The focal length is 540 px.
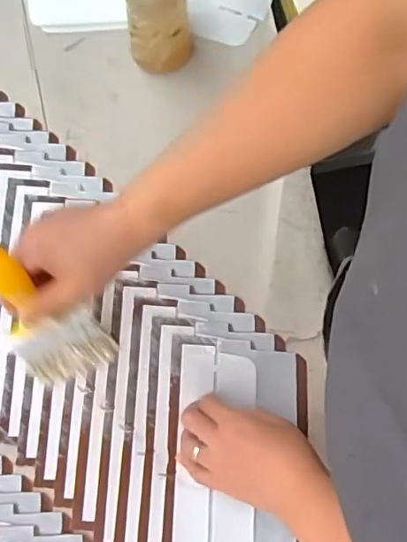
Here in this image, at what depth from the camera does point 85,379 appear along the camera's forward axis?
48.5 cm

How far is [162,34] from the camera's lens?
0.568m

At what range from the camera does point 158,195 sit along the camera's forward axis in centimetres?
35.9

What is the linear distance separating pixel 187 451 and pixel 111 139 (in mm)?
339

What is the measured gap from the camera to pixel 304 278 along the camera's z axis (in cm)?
52.7

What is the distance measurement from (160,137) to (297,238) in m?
0.183

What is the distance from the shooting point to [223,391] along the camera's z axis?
1.573ft

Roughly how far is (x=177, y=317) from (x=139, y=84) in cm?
27.4

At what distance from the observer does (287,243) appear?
543 millimetres

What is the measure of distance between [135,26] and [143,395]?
1.192 feet

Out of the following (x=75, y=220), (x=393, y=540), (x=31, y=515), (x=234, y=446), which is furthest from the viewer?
(x=31, y=515)

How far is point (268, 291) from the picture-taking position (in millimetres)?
520

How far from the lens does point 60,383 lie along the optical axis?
484 millimetres

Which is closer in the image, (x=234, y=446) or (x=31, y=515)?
(x=234, y=446)

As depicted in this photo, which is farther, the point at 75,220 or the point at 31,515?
the point at 31,515

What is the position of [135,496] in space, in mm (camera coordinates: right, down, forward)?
(-61, 202, 455)

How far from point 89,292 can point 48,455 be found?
0.175 m

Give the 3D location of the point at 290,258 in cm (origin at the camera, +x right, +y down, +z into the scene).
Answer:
(8.4, -0.9, 53.4)

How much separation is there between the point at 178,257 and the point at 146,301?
5.6 centimetres

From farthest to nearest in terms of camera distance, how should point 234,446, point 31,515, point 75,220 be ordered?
point 31,515 → point 234,446 → point 75,220

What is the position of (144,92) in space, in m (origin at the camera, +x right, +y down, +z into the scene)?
(-0.066, -0.191, 0.616)

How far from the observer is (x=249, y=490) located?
0.395 m

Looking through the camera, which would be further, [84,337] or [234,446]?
[84,337]
